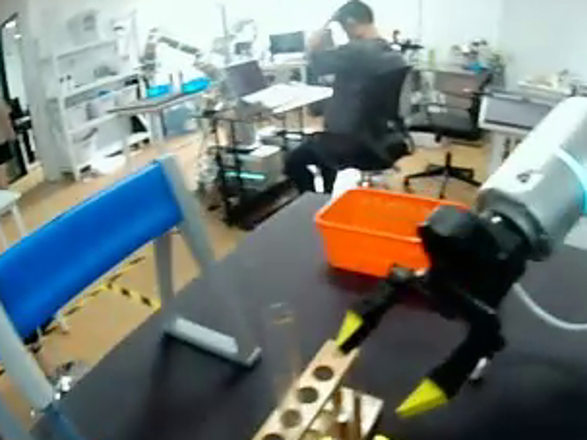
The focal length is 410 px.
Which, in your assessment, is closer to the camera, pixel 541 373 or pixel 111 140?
pixel 541 373

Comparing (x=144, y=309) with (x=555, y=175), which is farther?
(x=144, y=309)

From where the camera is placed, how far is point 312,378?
0.373 m

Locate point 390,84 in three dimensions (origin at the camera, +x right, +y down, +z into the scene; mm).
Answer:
(467, -703, 1981)

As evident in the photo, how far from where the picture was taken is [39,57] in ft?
12.074

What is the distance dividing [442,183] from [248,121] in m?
1.575

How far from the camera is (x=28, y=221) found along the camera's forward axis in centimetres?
330.1

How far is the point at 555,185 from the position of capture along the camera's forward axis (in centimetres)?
32.6

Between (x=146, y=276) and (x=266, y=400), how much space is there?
1.904m

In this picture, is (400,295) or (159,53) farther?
(159,53)

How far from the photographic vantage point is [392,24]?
4.903 m

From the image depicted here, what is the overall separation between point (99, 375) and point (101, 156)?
4474 mm

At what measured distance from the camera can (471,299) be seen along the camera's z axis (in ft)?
1.053

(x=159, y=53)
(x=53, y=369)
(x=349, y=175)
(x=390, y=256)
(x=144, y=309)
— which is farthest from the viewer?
(x=159, y=53)

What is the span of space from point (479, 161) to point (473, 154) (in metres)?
0.210

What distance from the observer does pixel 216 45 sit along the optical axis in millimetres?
3292

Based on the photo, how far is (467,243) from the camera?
28.9cm

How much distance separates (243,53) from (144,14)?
1946 mm

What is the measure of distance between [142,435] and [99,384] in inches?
4.78

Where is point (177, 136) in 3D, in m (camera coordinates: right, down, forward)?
(-1.491, -1.089, 5.065)

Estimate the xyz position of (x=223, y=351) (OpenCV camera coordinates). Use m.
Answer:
(-0.096, 0.172, 0.523)

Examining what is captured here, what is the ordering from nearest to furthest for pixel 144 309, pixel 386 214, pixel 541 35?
pixel 386 214
pixel 144 309
pixel 541 35

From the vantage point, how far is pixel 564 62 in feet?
12.908
